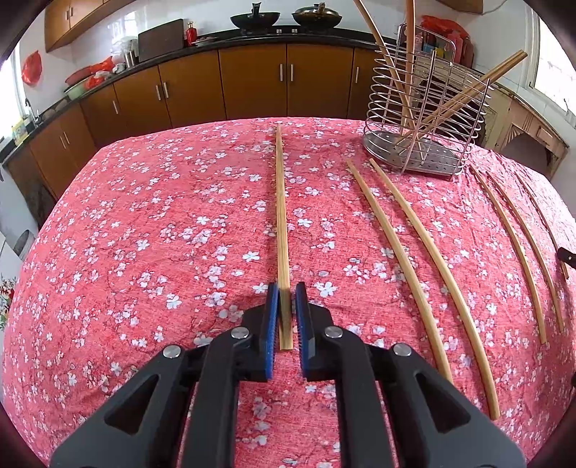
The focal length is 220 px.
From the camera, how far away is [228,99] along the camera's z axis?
1.08 meters

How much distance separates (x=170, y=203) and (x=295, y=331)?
5.86 inches

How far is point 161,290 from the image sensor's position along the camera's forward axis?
12.6 centimetres

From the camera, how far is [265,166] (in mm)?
208

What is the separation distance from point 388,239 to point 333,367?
0.11 m

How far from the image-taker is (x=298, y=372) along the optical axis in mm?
98

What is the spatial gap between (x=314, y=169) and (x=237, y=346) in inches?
6.98

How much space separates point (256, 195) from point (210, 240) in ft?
0.18

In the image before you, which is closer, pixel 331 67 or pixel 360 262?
pixel 360 262

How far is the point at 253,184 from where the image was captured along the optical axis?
19.1cm

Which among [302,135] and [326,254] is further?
[302,135]

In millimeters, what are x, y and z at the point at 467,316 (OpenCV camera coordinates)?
(121, 55, 105)

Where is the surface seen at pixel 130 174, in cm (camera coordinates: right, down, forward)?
(-18.9, -7.2, 21.2)

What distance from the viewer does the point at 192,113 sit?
111.9 cm

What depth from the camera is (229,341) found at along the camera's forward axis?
2.66 inches

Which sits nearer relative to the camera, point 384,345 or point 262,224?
point 384,345

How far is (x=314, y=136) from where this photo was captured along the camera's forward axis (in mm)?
249

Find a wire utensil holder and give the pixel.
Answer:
[425,119]
